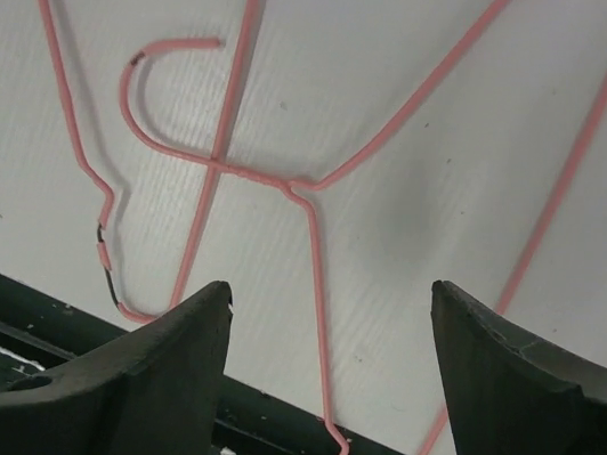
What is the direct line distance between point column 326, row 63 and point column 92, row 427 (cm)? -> 20.2 centimeters
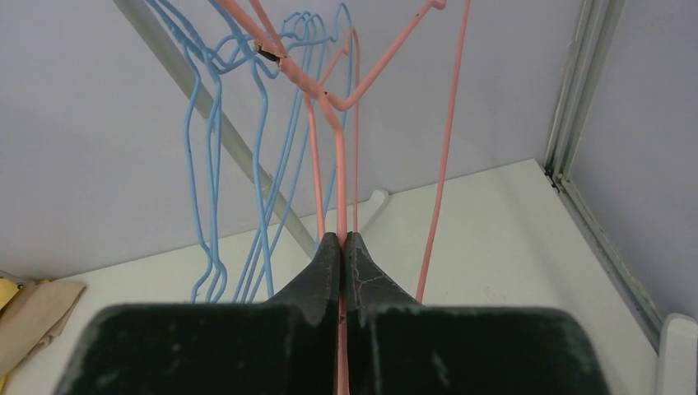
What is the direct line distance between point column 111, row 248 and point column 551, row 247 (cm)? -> 85.6 centimeters
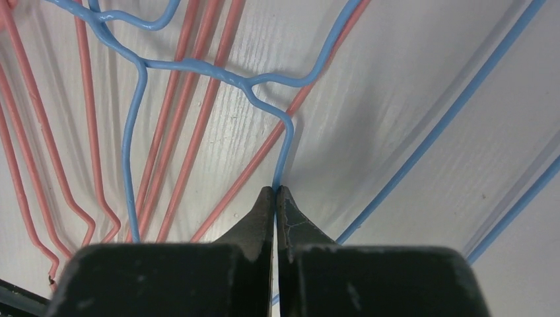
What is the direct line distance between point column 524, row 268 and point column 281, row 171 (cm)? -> 13.2 centimeters
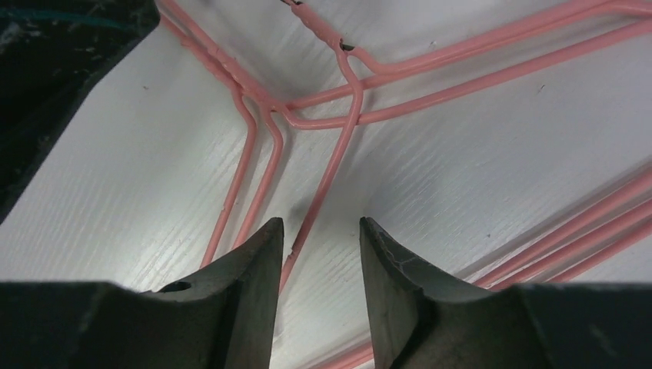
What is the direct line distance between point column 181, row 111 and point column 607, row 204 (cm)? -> 18.4 centimeters
